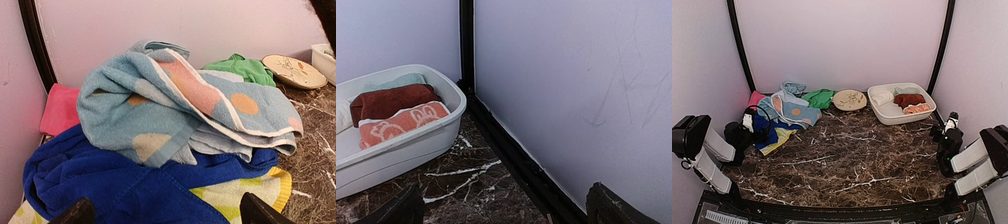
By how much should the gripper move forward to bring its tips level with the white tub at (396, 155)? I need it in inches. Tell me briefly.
3.8 in ahead.

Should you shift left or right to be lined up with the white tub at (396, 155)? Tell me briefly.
Left, I think.

